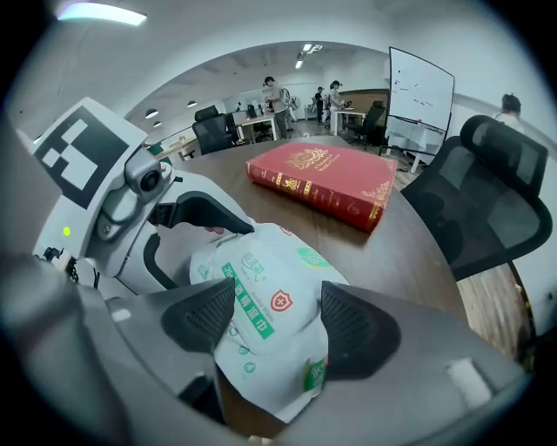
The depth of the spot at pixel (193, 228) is 0.229 metres.
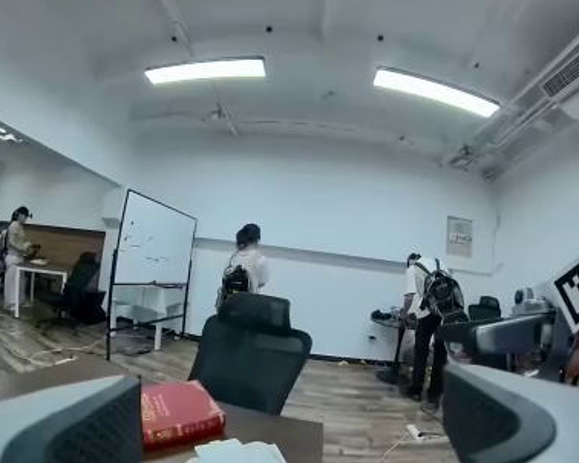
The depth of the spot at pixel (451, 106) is 2.343 metres.
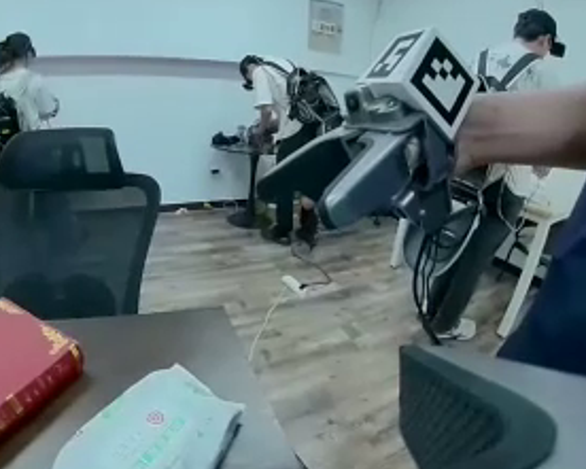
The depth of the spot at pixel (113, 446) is 0.244 metres.
